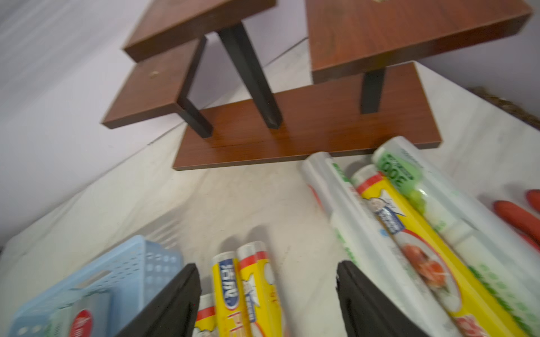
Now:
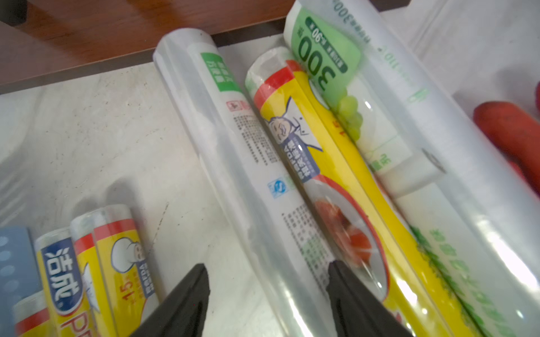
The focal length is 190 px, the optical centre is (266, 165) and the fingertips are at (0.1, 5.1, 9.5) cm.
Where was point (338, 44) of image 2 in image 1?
[407, 167]
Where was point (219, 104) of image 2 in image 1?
[346, 188]
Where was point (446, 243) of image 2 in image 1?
[490, 271]
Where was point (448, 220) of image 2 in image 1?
[488, 257]
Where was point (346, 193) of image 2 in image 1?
[423, 240]
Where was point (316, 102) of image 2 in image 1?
[396, 192]
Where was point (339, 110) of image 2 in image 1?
[410, 197]
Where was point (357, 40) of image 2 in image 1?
[416, 166]
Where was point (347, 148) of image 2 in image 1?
[419, 217]
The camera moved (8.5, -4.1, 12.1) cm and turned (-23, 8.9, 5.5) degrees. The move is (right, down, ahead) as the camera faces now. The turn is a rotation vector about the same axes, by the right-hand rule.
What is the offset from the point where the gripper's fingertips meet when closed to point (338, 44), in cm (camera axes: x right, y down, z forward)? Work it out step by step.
Match in image 1: (407, 167)
Lens distortion: small
Corrected for the turn = (407, 167) rotated by (23, -8.9, -5.5) degrees = (372, 78)
Disparity in x = 372 - 338 = 34 px
Pixels from centre = 372 - 266 = 106 px
Depth = (focal length * move right - pixels from centre * move ahead) / disparity = (190 * 8.5 - 106 * 12.1) / 34 = (1615 - 1282.6) / 34 = 332.4 / 34 = 9.8 cm
Right of the camera ~ 3.7 cm
Down from the camera ~ -5.9 cm
From the fingertips = (right, down, depth) - fingertips = (3.7, -5.9, 9.8) - (0.1, 5.1, 9.5) = (3.6, -11.0, 0.3) cm
Between the fingers? no
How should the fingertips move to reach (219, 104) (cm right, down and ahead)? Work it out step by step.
Match in image 1: (346, 188)
Lens distortion: small
Corrected for the turn = (346, 188) rotated by (23, -8.9, -5.5) degrees = (313, 104)
Disparity in x = 313 - 219 = 94 px
Pixels from centre = 313 - 266 = 47 px
Depth = (focal length * move right - pixels from centre * move ahead) / disparity = (190 * 8.5 - 47 * 12.1) / 94 = (1615 - 568.7) / 94 = 1046.3 / 94 = 11.1 cm
Right of the camera ~ -2.8 cm
Down from the camera ~ -3.3 cm
From the fingertips = (right, down, depth) - fingertips = (-2.8, -3.3, 11.1) - (0.1, 5.1, 9.5) = (-2.9, -8.4, 1.6) cm
Between the fingers? no
